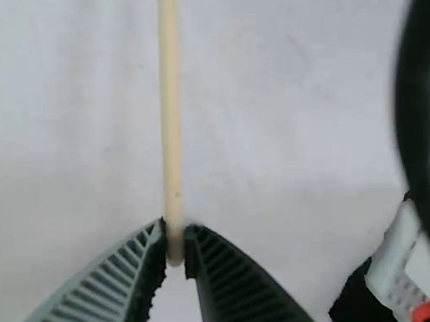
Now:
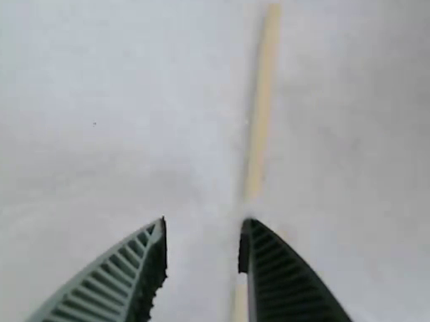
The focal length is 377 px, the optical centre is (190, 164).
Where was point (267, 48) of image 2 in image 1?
out of view
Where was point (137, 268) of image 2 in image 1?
on the gripper
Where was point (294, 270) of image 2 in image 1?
on the gripper
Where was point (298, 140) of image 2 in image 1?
out of view
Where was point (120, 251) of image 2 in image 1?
on the gripper
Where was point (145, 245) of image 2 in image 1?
on the gripper
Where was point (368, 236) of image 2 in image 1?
out of view
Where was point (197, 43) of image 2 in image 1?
out of view
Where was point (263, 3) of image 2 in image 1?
out of view
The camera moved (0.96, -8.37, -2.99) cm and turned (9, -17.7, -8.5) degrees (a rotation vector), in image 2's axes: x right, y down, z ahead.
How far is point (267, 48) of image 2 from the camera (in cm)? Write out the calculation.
In image 1: out of view, so can't triangulate
Depth by eye: about 14.3 cm
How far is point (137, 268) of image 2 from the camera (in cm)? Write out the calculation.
In image 1: it moves with the camera, so can't triangulate
Depth by eye: about 10.5 cm
